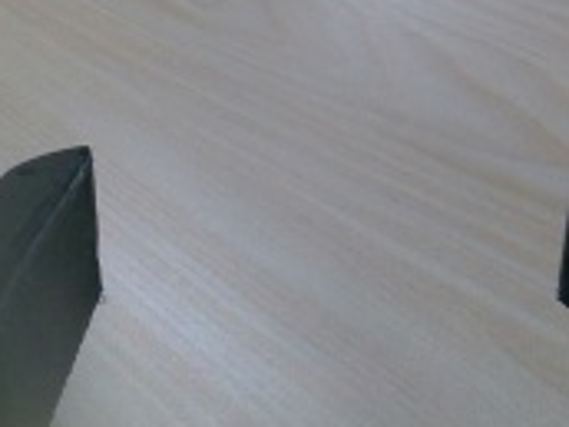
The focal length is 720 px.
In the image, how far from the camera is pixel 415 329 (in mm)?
167

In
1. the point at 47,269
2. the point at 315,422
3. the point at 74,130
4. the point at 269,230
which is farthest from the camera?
the point at 74,130

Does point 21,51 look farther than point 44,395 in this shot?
Yes

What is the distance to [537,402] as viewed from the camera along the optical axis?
155mm

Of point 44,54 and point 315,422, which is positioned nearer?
point 315,422

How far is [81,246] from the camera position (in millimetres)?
92

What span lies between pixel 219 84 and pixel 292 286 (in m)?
0.076

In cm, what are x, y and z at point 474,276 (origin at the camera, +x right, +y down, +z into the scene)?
(4.5, 1.5, 17.4)

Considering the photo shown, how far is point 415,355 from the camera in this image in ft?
0.538

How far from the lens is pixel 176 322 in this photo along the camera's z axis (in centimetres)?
17.4

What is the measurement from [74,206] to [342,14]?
0.166 meters

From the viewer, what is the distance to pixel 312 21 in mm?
234

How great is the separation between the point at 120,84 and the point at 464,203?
0.371ft

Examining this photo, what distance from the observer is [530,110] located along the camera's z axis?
0.202m

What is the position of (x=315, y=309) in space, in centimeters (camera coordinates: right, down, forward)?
(0.7, 2.2, 17.3)

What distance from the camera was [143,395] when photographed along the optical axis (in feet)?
0.540

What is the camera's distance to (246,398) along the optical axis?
0.162 meters

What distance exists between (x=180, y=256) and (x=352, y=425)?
60 millimetres

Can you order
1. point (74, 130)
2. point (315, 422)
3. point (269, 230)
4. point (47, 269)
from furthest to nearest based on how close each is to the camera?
point (74, 130) → point (269, 230) → point (315, 422) → point (47, 269)

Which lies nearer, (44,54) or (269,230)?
(269,230)

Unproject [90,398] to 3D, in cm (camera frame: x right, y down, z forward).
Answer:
(-4.4, 4.2, 16.6)

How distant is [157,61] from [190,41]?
0.013 meters

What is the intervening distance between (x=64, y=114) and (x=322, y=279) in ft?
0.329
